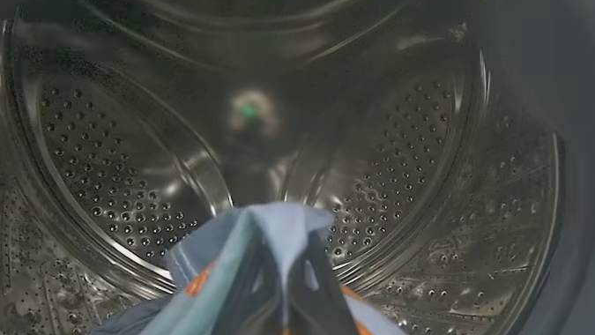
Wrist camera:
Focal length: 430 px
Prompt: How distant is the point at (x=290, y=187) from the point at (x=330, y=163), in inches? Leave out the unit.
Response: 1.9

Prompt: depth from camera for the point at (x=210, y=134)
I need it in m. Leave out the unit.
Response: 0.433

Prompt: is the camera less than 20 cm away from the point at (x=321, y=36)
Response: No.

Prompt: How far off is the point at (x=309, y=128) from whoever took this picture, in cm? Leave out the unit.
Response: 43.5

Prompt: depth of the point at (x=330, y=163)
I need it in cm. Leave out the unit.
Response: 44.8

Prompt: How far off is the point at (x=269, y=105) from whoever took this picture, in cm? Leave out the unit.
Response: 42.2

